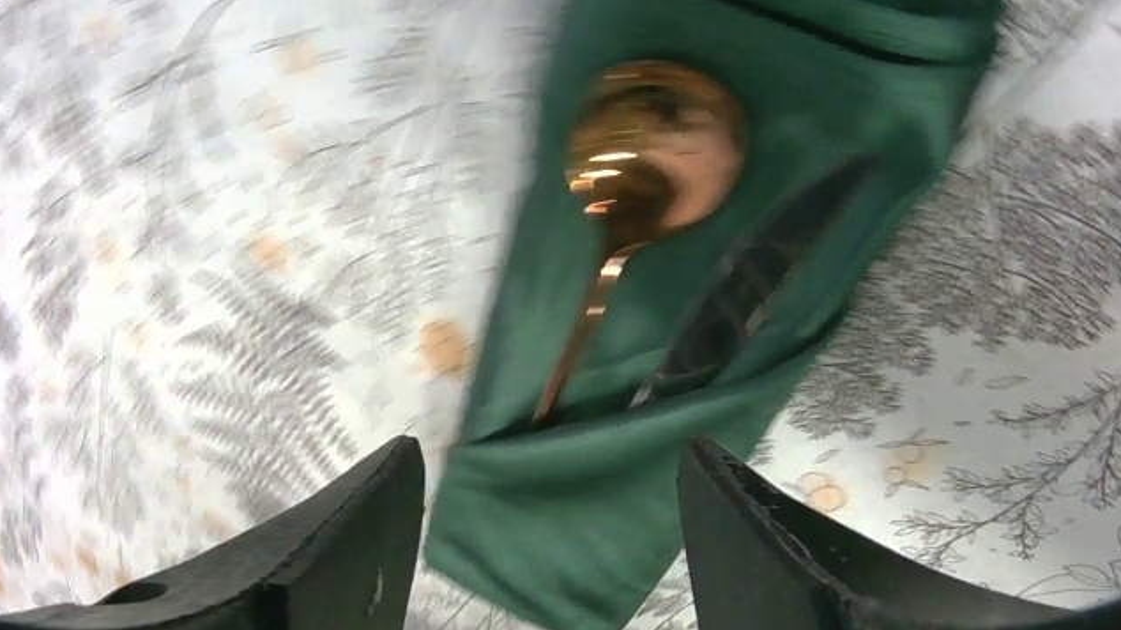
How wide does the hand have to open to take the thin dark knife @ (731,310)?
1.6 centimetres
How far off is the copper spoon @ (658,133) from the napkin @ (835,23)?
A. 4.3 centimetres
B. 6.4 centimetres
C. 9.6 centimetres
A.
